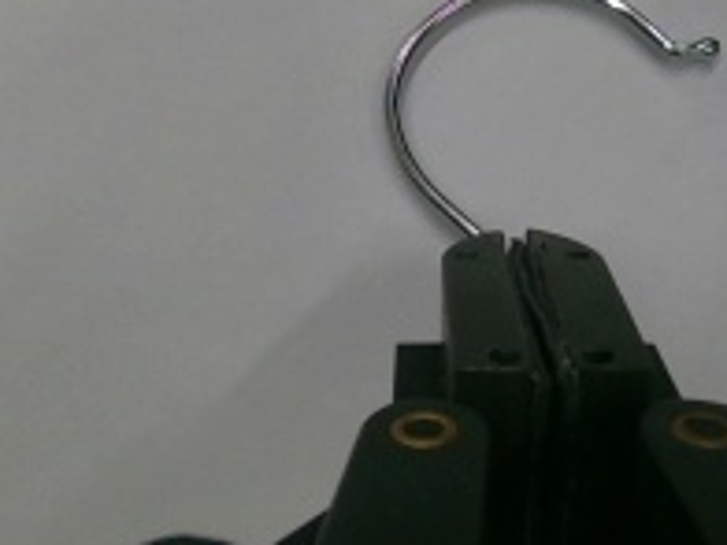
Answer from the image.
Q: camera to the point at column 343, row 250 distance pls
Use cm. Just the number.
A: 11.6
Q: Check the photo: how much farther is the point at column 324, row 53 than the point at column 272, row 520? Use cm. Just the number.
A: 2.6
Q: The point at column 76, row 380 to the point at column 343, row 250, how far? Use cm. Just the number.
A: 4.0
Q: Can you measure the point at column 120, row 524 to the point at column 157, row 202? Use cm. Just the number.
A: 4.5
Q: Give me the range from the camera to the point at column 120, row 524. Use cm. Just the number.
A: 10.4
